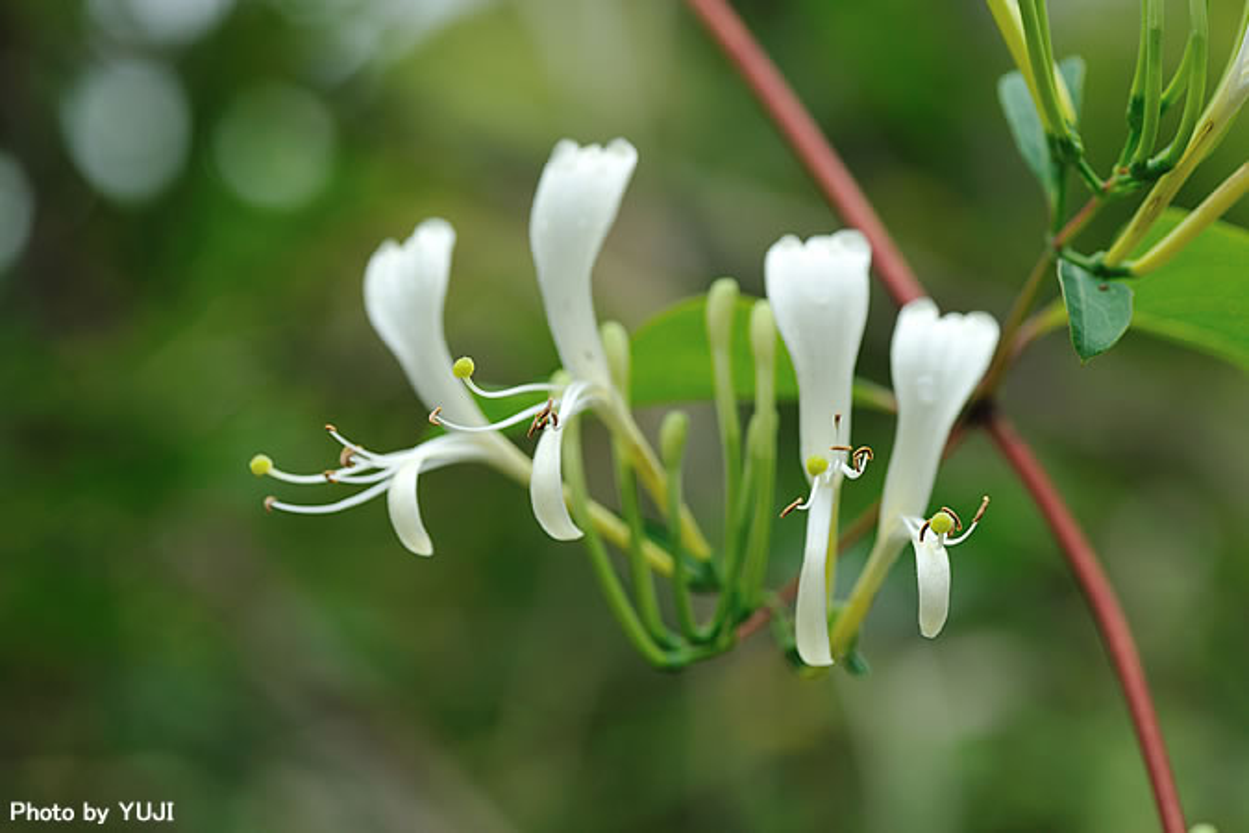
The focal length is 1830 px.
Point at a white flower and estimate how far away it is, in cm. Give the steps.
Pixel: (824, 393)
Edges: (816, 663), (820, 237)
Span in pixels = √((820 − 816)² + (663 − 237)²) = 426 px
Real span ≈ 4.0 cm
Depth = focal length × real span ÷ span in pixels = 1830 × 4.0 ÷ 426 = 17.2 cm
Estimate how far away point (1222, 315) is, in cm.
19.2
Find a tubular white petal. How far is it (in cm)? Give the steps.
Pixel: (576, 243)
Edges: (568, 371), (583, 147)
Span in pixels = √((583 − 568)² + (371 − 147)²) = 225 px
Real span ≈ 2.3 cm
Depth = focal length × real span ÷ span in pixels = 1830 × 2.3 ÷ 225 = 18.7 cm
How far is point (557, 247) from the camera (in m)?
0.185
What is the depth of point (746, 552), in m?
0.191
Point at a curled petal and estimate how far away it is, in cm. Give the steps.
Pixel: (929, 397)
Edges: (894, 534), (952, 313)
Span in pixels = √((952 − 894)² + (534 − 313)²) = 228 px
Real span ≈ 2.1 cm
Depth = focal length × real span ÷ span in pixels = 1830 × 2.1 ÷ 228 = 16.9 cm
